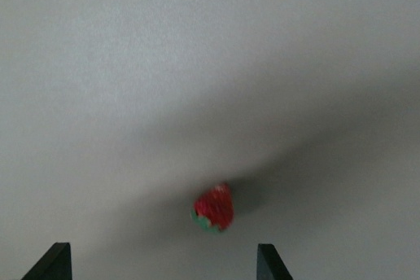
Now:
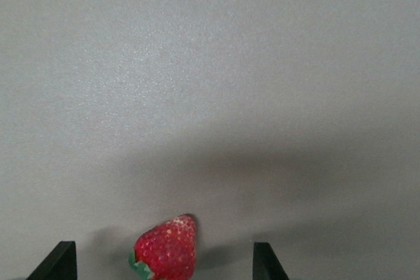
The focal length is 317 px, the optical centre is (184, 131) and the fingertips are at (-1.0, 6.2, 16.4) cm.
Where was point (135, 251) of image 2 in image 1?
[195, 211]
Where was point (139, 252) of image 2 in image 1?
[198, 211]
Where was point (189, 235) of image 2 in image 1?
[228, 197]
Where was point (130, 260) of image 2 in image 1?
[193, 216]
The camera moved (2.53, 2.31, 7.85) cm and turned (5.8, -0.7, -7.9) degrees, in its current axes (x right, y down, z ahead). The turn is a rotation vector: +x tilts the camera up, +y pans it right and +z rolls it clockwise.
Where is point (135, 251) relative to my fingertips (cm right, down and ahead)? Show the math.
Match in image 1: (195, 211)
Lens distortion: small
Without the rotation = (195, 211) rotated by (-5.8, 0.7, 7.9) degrees = (186, 247)
Parallax in x = 186 - 135 = 51 px
Pixels from centre = 186 - 184 = 2 px
Depth = (focal length * move right - pixels from centre * move ahead) / parallax = (317 * 2.53 - 2 * 7.85) / 51 = (802.01 - 15.7) / 51 = 786.31 / 51 = 15.4 cm
Right of the camera = (x - centre x) * depth / focal length = (135 - 184) * 15.4 / 317 = -2.4 cm
Down from the camera = (y - centre y) * depth / focal length = (251 - 131) * 15.4 / 317 = 5.8 cm
Offset = (right, down, depth) - fingertips = (-2.4, 5.8, 15.4) - (-1.0, 6.2, 16.4) = (-1.4, -0.4, -1.0) cm
Would the fingertips close on that exact spot? yes
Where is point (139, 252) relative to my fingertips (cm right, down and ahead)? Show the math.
Match in image 1: (198, 211)
Lens distortion: small
Without the rotation = (198, 211) rotated by (-5.8, 0.7, 7.9) degrees = (189, 248)
Parallax in x = 189 - 139 = 50 px
Pixels from centre = 189 - 184 = 5 px
Depth = (focal length * move right - pixels from centre * move ahead) / parallax = (317 * 2.53 - 5 * 7.85) / 50 = (802.01 - 39.25) / 50 = 762.76 / 50 = 15.3 cm
Right of the camera = (x - centre x) * depth / focal length = (139 - 184) * 15.3 / 317 = -2.2 cm
Down from the camera = (y - centre y) * depth / focal length = (252 - 131) * 15.3 / 317 = 5.8 cm
Offset = (right, down, depth) - fingertips = (-2.2, 5.8, 15.3) - (-1.0, 6.2, 16.4) = (-1.2, -0.4, -1.1) cm
Would the fingertips close on that exact spot? yes
